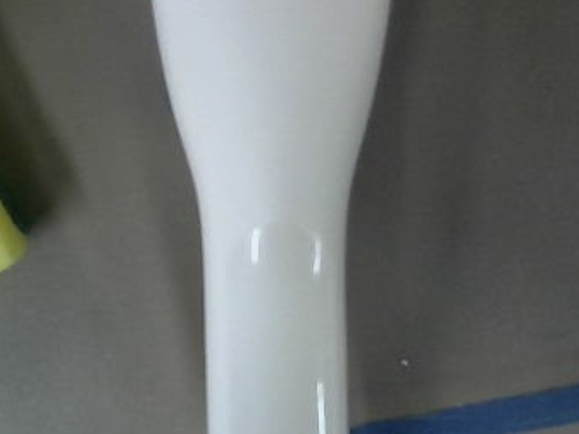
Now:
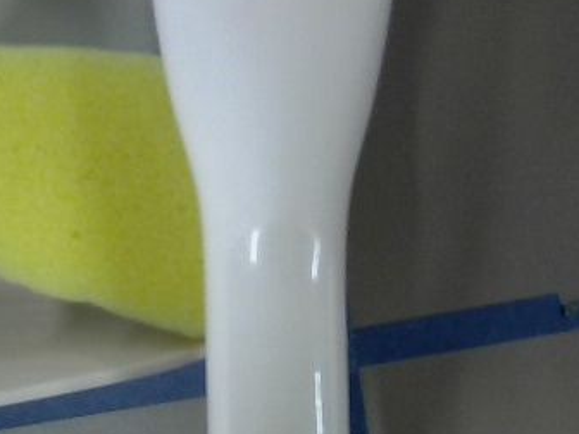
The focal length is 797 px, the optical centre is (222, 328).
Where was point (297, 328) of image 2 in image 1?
moved
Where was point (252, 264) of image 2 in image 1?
moved
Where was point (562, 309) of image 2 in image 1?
out of view
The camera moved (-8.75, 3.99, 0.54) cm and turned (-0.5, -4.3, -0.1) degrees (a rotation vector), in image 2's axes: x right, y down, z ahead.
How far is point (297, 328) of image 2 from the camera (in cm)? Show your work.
Match in image 1: it moved, so can't triangulate
Estimated depth ≈ 12.1 cm
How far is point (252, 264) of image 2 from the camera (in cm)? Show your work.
Match in image 1: it moved, so can't triangulate
Estimated depth ≈ 12.1 cm
